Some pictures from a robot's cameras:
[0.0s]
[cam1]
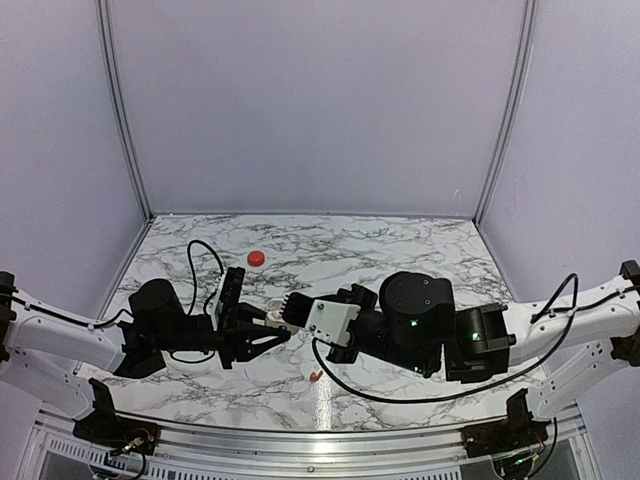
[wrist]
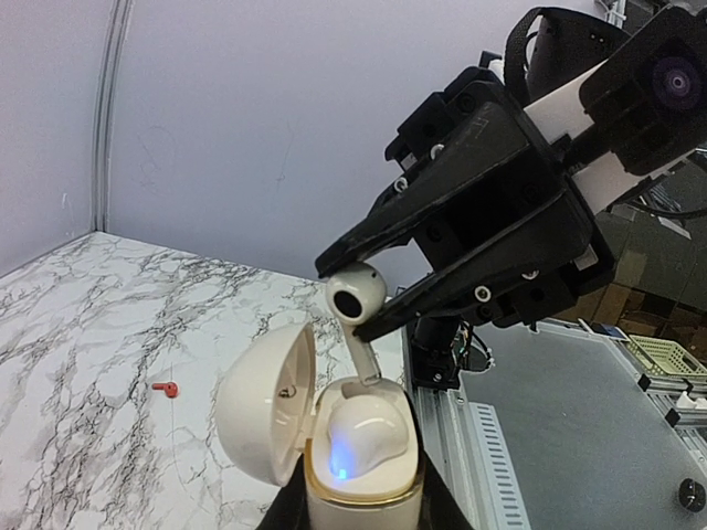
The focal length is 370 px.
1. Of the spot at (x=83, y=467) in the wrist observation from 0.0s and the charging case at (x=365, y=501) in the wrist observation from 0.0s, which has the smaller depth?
charging case at (x=365, y=501) in the wrist observation from 0.0s
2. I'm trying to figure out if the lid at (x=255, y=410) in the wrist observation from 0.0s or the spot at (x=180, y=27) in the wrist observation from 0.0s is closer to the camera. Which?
lid at (x=255, y=410) in the wrist observation from 0.0s
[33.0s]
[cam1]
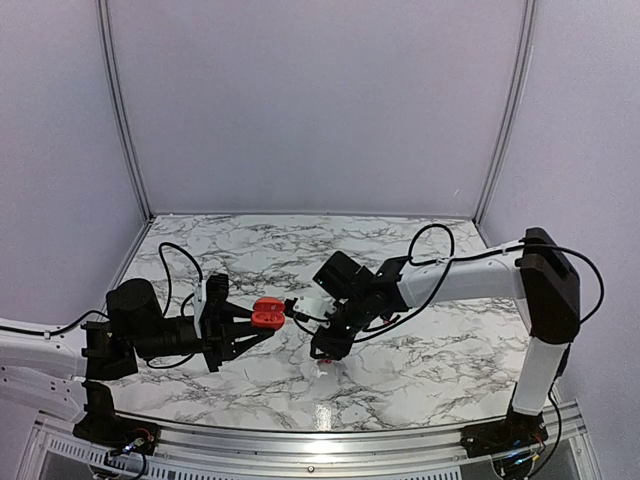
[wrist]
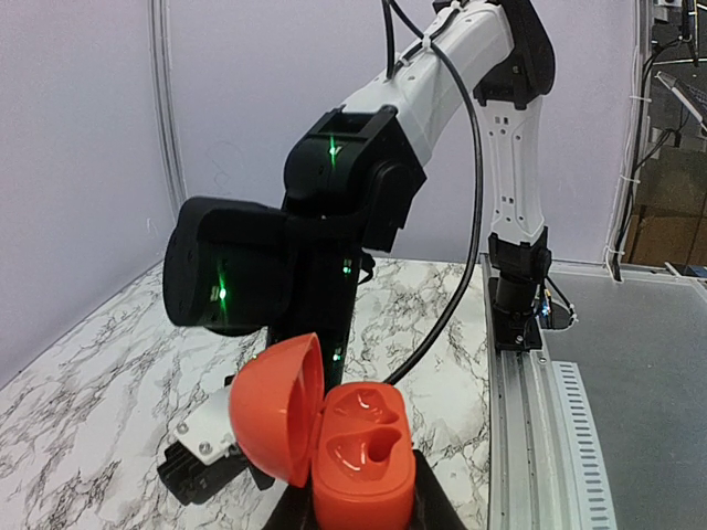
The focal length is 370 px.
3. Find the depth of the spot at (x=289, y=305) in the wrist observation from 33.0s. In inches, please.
8.6
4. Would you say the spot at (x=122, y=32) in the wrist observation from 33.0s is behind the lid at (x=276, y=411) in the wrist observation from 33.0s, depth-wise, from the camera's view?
Yes
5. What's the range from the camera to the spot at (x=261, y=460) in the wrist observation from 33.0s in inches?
2.7
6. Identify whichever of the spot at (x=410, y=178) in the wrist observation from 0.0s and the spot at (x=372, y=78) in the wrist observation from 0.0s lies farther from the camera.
spot at (x=372, y=78) in the wrist observation from 0.0s
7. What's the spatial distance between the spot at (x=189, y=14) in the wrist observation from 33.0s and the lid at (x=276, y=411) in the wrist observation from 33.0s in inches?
36.8
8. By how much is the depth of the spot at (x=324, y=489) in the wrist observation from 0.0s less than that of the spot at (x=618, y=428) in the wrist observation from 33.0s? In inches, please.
10.6
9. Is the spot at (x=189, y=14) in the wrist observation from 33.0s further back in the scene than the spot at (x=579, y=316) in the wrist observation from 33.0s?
Yes
